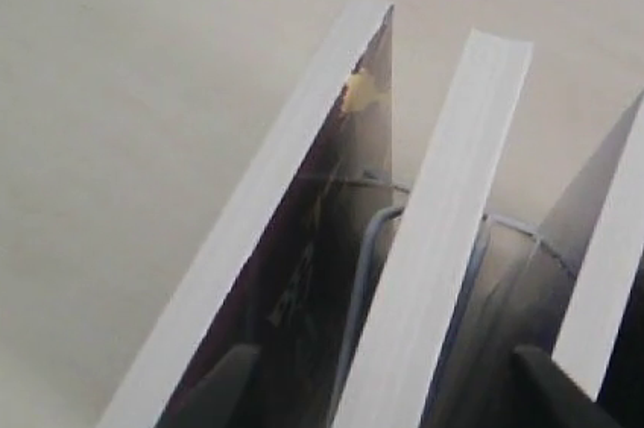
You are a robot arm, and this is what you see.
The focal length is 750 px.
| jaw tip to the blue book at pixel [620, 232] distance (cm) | 8 |
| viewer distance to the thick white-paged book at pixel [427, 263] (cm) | 17 |
